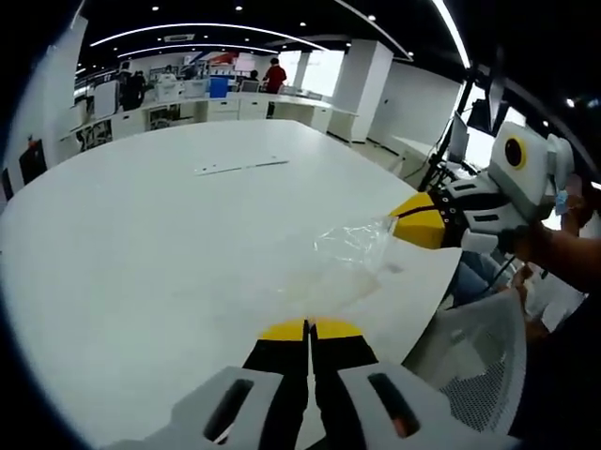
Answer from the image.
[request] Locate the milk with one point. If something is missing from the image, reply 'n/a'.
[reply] n/a
[request] Point to a round white table, then give the depth in meters. If something is missing from the image, reply 'n/a'.
[reply] 142,243, 0.26 m
